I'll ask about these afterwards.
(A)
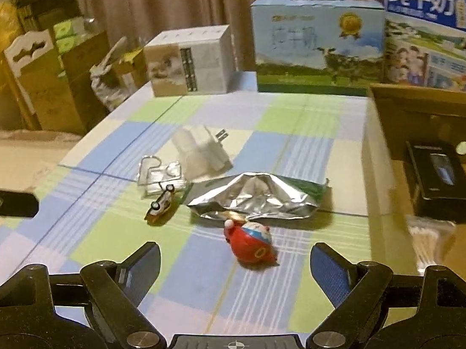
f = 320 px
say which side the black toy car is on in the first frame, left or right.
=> left
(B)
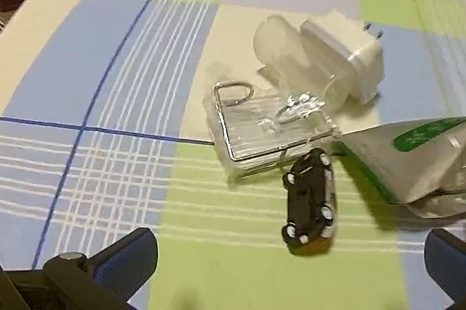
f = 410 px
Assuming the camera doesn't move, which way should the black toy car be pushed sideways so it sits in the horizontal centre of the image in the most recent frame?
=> left
